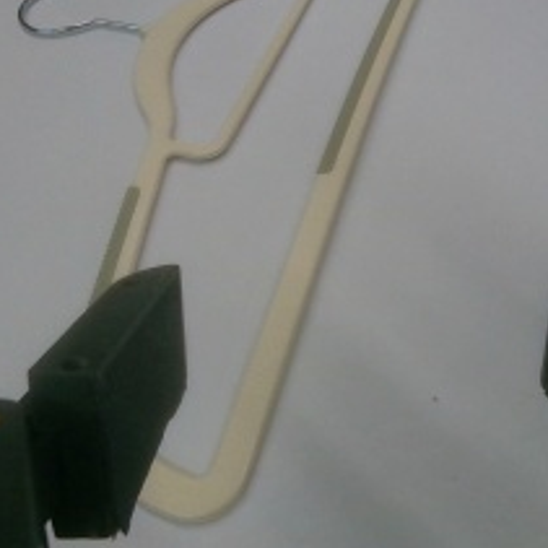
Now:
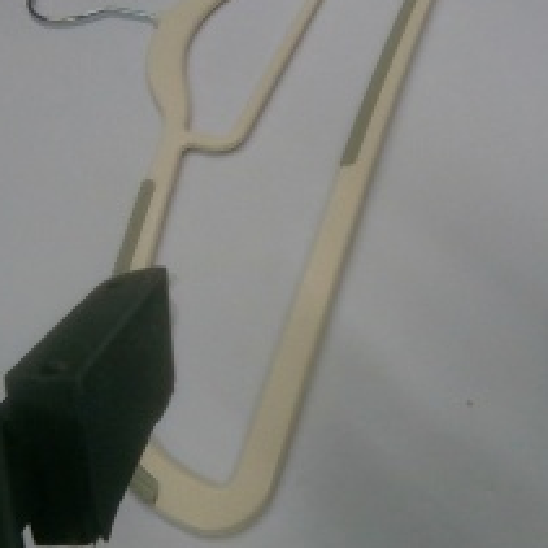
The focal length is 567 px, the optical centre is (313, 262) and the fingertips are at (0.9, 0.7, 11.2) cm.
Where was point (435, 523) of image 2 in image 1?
[405, 512]
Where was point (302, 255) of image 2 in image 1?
[280, 259]
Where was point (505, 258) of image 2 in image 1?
[485, 259]
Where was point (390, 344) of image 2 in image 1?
[367, 342]
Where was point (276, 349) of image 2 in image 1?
[254, 348]
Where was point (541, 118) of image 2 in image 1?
[519, 125]
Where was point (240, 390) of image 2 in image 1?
[218, 387]
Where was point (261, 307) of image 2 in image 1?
[239, 309]
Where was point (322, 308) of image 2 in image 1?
[298, 309]
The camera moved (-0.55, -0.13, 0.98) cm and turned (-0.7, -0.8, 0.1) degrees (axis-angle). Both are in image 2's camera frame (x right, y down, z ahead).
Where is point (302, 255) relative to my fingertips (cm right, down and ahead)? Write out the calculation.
In image 1: (280, 259)
Lens distortion: small
Corrected for the turn = (280, 259) rotated by (0.7, 0.8, -0.1) degrees = (288, 252)
Shift in x = 288 - 302 = -14 px
Pixels from centre = 288 - 313 = -25 px
Depth = (focal length * move right - pixels from centre * move ahead) / shift = (567 * (-0.55) - (-25) * 0.98) / (-14) = (-311.85 - (-24.5)) / (-14) = -287.35 / (-14) = 20.5 cm
Right of the camera = (x - centre x) * depth / focal length = (302 - 313) * 20.5 / 567 = -0.4 cm
Down from the camera = (y - centre y) * depth / focal length = (255 - 262) * 20.5 / 567 = -0.3 cm
Offset = (right, down, depth) - fingertips = (-0.4, -0.3, 20.5) - (0.9, 0.7, 11.2) = (-1.3, -1.0, 9.3) cm
If I closed now, would that point be between the fingertips? no
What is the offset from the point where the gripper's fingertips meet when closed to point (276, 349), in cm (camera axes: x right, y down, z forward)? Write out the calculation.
In image 1: (254, 348)
Lens distortion: small
Corrected for the turn = (254, 348) rotated by (0.7, 0.8, -0.1) degrees = (262, 341)
Shift in x = 262 - 276 = -14 px
Pixels from centre = 262 - 313 = -51 px
Depth = (focal length * move right - pixels from centre * move ahead) / shift = (567 * (-0.55) - (-51) * 0.98) / (-14) = (-311.85 - (-49.98)) / (-14) = -261.87 / (-14) = 18.7 cm
Right of the camera = (x - centre x) * depth / focal length = (276 - 313) * 18.7 / 567 = -1.2 cm
Down from the camera = (y - centre y) * depth / focal length = (349 - 262) * 18.7 / 567 = 2.9 cm
Offset = (right, down, depth) - fingertips = (-1.2, 2.9, 18.7) - (0.9, 0.7, 11.2) = (-2.1, 2.2, 7.5) cm
If I closed now, would that point be between the fingertips? no
